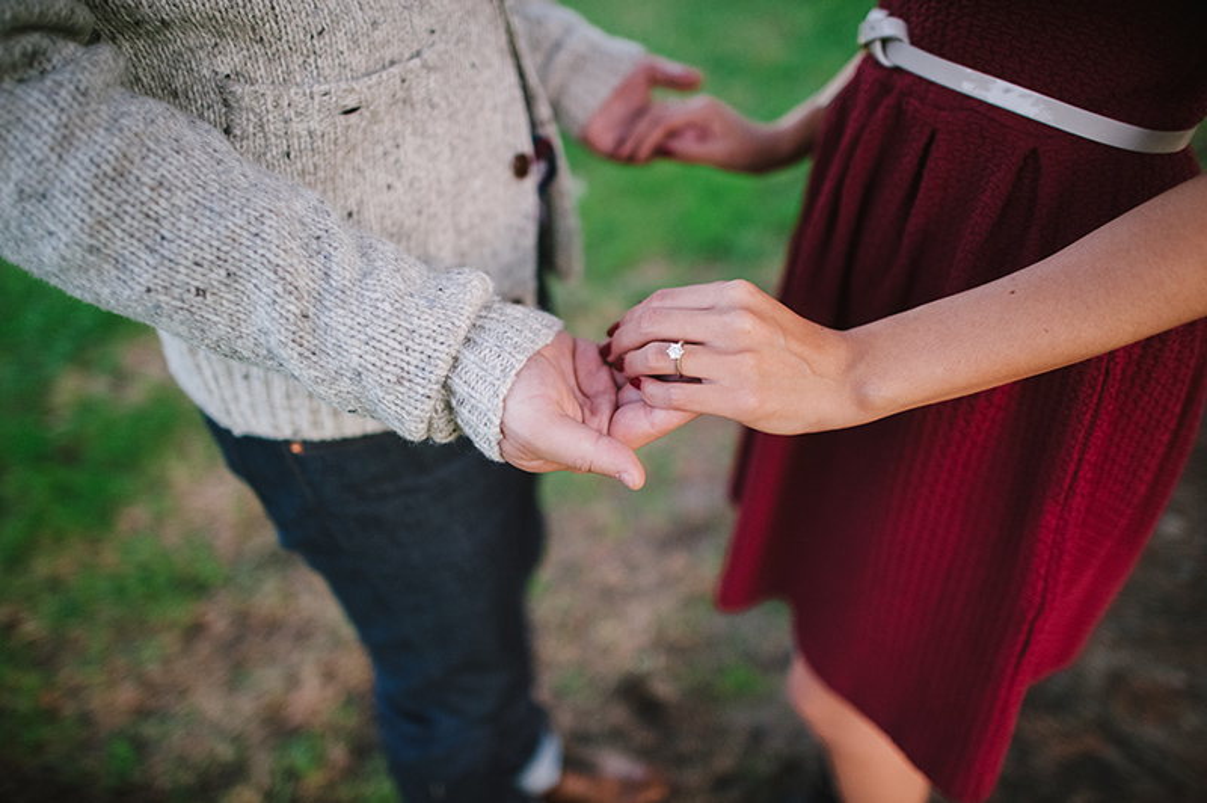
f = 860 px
what depth is the knit cuff at (495, 367) at
a. 52.2 cm
b. 28.8 cm
=> a
